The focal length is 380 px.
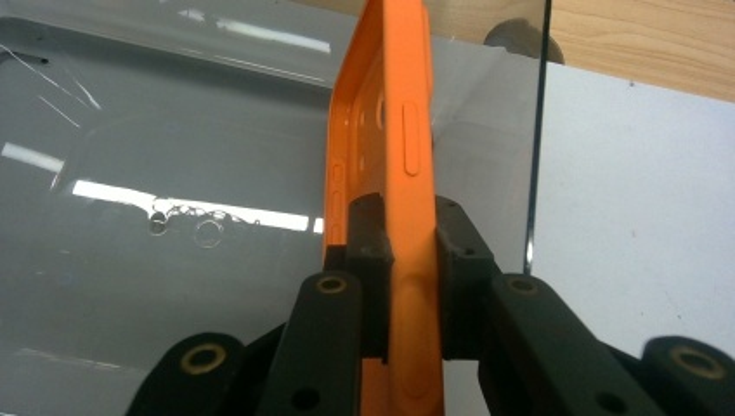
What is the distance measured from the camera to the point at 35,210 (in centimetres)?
16.0

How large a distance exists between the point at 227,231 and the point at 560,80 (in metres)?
0.19

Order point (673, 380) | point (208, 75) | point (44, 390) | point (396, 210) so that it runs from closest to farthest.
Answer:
1. point (673, 380)
2. point (396, 210)
3. point (44, 390)
4. point (208, 75)

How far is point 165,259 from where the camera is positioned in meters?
0.16

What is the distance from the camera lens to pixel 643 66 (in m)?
0.24

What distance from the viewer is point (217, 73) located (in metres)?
0.18

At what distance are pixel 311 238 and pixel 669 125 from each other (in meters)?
0.21

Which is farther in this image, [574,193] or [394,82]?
[574,193]

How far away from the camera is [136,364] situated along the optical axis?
150mm

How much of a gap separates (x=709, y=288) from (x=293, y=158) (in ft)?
0.71

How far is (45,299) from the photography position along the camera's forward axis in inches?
5.99

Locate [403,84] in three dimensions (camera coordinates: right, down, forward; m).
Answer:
(0.009, -0.031, 0.094)

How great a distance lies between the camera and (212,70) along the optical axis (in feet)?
0.60

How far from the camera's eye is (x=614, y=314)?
0.587 feet

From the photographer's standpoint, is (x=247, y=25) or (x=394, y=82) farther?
(x=247, y=25)

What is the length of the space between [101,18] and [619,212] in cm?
27.7

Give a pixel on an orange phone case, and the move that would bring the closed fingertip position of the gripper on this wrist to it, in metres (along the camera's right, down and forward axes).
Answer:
(390, 156), offset (-0.003, -0.018, -0.025)

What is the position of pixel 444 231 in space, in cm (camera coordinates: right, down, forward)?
(1.7, 0.5, 8.2)
